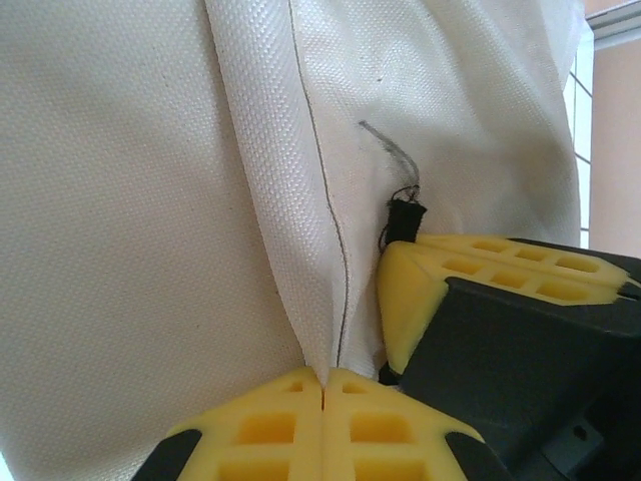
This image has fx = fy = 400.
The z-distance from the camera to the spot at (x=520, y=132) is 14 centimetres.
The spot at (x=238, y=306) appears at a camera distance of 9 centimetres.
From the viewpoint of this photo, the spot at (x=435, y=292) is 10 centimetres away.
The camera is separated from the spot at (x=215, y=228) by 9 centimetres.
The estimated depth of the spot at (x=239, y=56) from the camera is 8 centimetres.
